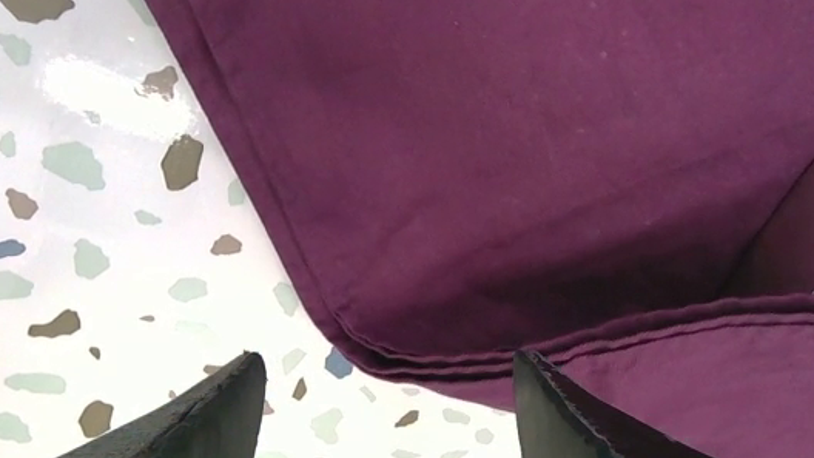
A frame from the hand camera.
1. Identify whether the fabric at (514, 116) is left or right of the gripper in the image. Reply in plain English.
Confirmed: right.
2. Can you tell how far the fabric at (514, 116) is from the camera? Reply in plain English.
Looks like 8.6 inches.
